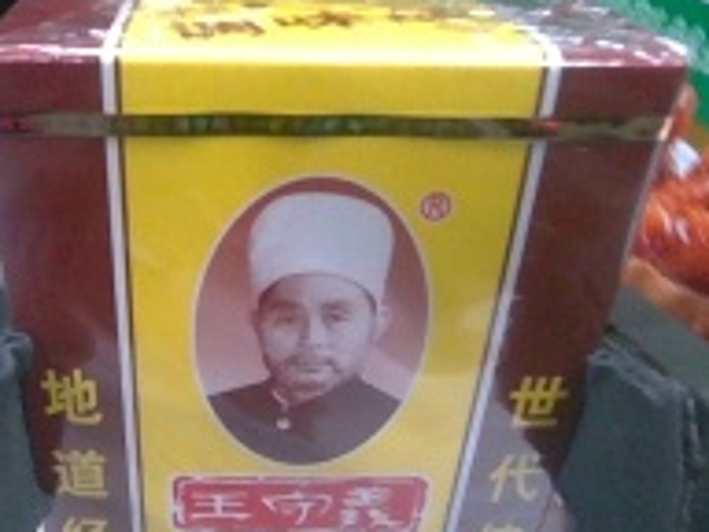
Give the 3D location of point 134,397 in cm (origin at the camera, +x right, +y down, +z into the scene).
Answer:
(-2.1, 1.3, 7.5)

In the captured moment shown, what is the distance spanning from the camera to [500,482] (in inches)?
3.35

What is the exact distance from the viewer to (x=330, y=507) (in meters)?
0.084

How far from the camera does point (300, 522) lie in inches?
3.32

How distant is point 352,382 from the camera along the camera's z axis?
0.077m

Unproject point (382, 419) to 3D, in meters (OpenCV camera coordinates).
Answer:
(0.002, 0.015, 0.080)

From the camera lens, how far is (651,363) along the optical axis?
0.079 m

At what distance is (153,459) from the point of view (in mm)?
79

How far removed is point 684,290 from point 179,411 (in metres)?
0.074

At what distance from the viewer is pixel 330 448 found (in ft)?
0.264

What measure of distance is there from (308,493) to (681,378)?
0.119 feet

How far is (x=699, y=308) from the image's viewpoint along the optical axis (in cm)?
11.6

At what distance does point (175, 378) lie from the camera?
7.4 centimetres

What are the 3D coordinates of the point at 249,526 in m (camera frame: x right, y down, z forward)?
(-0.011, 0.028, 0.084)

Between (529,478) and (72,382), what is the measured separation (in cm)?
4.7

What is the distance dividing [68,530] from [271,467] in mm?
23

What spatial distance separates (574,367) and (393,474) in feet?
0.067
